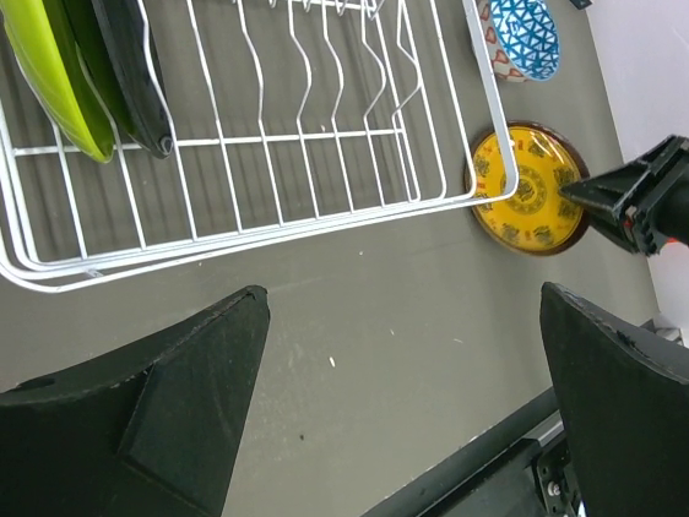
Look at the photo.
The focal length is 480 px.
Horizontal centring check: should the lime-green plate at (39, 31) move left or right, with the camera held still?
Right.

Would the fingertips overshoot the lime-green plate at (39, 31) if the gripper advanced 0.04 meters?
No.

